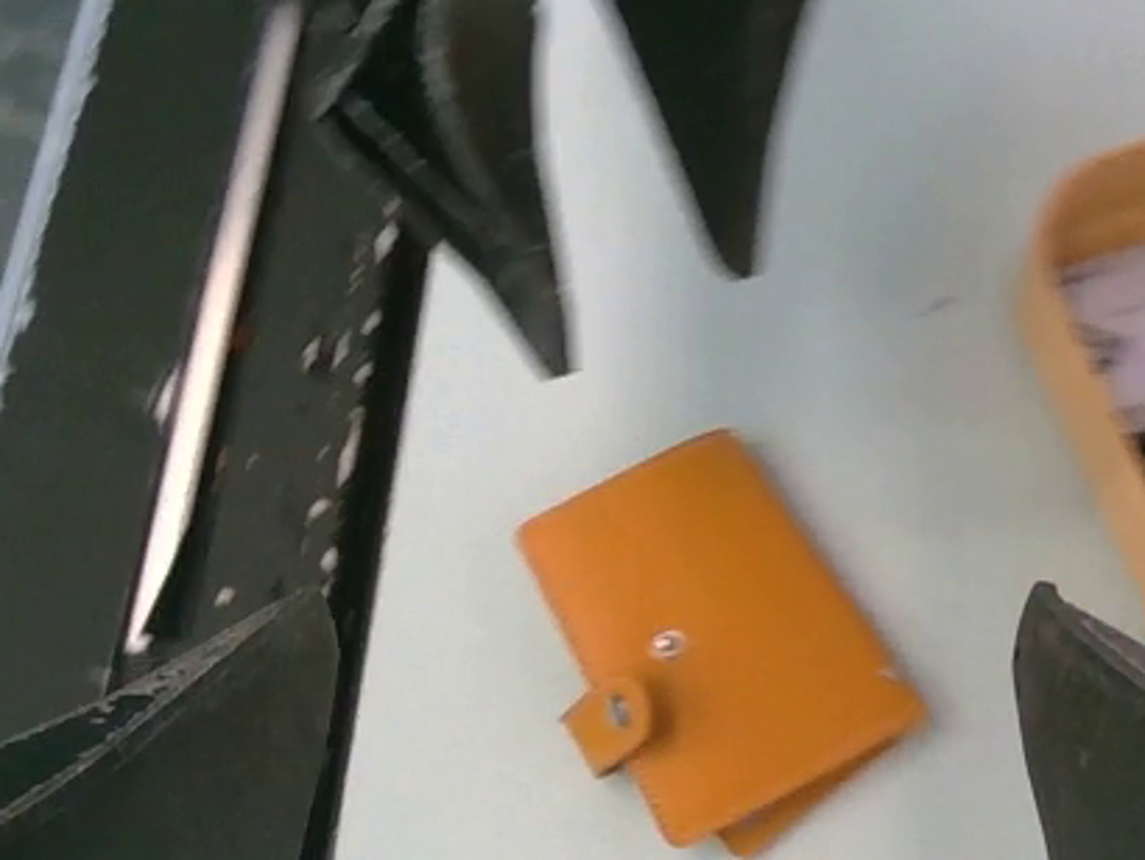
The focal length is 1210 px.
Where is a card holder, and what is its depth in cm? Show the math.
Pixel: (749, 693)
Edge pixels: (571, 737), (824, 562)
Span in the image = sqrt((824 - 571)**2 + (737 - 562)**2) = 308 px
Physical span ~ 8.8 cm
Distance from the camera = focal length * physical span / span in the image = 1210 * 8.8 / 308 = 34.6 cm
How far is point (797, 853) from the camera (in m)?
0.34
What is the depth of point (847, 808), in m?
0.34
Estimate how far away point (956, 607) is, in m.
0.36
